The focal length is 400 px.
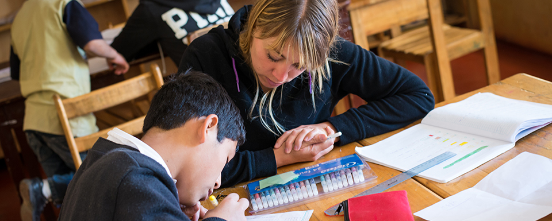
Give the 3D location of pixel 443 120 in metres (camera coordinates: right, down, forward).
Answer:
(0.45, 0.03, 1.07)

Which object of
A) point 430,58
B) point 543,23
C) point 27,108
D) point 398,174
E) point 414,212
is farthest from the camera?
point 543,23

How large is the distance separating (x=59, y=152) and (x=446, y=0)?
3.81 metres

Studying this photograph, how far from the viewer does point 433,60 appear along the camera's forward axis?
224cm

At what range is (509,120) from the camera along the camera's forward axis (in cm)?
95

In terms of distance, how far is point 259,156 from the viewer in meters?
1.02

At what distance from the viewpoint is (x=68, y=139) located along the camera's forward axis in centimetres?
146

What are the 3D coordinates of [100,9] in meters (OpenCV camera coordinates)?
(-1.68, -0.97, 3.83)

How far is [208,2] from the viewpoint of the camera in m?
2.02

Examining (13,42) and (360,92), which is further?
(13,42)

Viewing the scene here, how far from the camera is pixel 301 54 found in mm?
935

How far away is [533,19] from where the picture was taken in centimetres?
316

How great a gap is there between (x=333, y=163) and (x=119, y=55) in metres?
1.53

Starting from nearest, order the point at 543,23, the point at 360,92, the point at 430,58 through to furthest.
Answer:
the point at 360,92 → the point at 430,58 → the point at 543,23

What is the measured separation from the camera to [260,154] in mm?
1029

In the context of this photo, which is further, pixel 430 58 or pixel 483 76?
pixel 483 76

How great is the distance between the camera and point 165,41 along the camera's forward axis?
206 centimetres

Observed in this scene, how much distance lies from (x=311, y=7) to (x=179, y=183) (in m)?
0.50

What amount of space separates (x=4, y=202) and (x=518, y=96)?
307 cm

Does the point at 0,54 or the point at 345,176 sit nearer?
the point at 345,176

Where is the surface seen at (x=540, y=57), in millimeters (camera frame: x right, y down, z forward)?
(2068, -418, 3121)

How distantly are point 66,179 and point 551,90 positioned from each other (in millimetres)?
2168

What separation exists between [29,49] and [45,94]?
0.76ft
